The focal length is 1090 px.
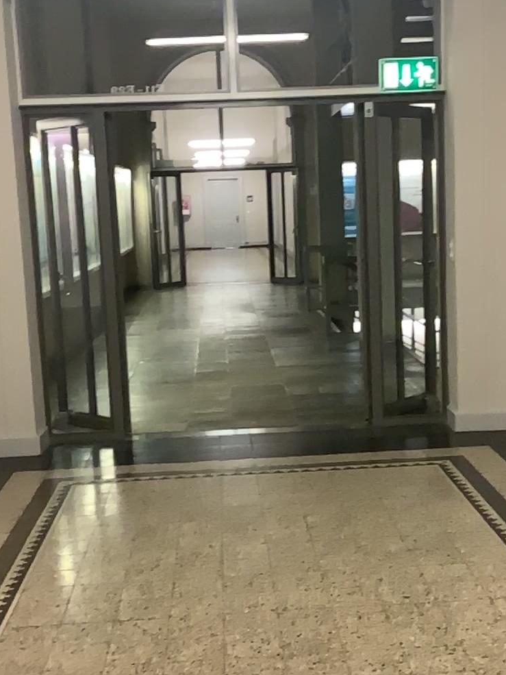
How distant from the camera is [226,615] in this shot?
398cm

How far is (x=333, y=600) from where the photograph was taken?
161 inches

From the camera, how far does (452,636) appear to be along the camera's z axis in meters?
3.71

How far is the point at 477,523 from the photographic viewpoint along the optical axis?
16.1 ft

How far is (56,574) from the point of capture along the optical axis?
4448 millimetres
